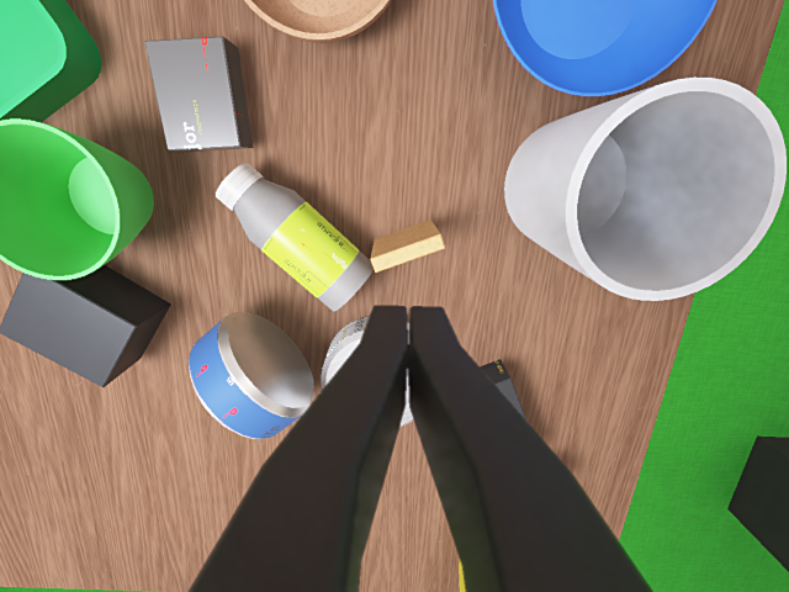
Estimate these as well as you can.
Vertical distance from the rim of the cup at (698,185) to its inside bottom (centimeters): 11
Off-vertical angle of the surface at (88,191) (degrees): 90
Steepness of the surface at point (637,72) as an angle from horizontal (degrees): 61
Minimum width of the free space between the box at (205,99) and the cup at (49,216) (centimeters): 3
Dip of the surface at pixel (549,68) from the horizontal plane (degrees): 50
